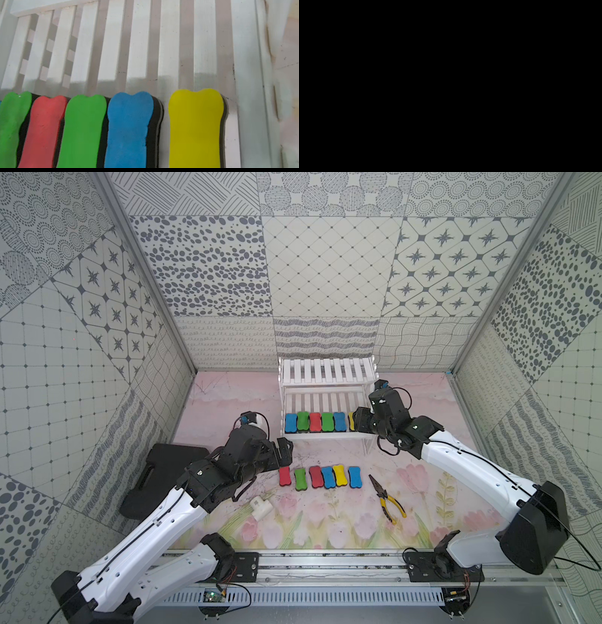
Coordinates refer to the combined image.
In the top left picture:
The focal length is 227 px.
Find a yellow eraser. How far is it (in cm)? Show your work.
Location: (195, 143)
Opposite edges: (170, 150), (224, 153)
Apparent span = √((224 - 170)² + (153 - 150)²) = 54 px
Actual span ≈ 3.5 cm
Distance from the camera = focal length × actual span / apparent span = 227 × 3.5 / 54 = 14.7 cm
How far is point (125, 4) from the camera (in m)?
0.226
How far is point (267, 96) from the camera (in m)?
0.145
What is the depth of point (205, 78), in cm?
17.6
